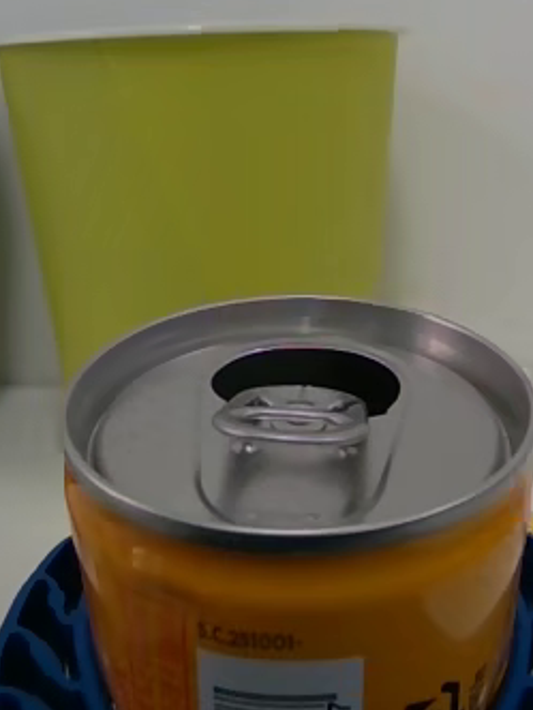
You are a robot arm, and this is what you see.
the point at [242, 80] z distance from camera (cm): 32.4
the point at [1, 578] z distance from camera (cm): 38.4
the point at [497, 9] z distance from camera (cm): 46.5
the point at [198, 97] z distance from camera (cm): 32.6
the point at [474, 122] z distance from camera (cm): 49.2
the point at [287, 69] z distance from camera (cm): 32.7
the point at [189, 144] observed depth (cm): 33.5
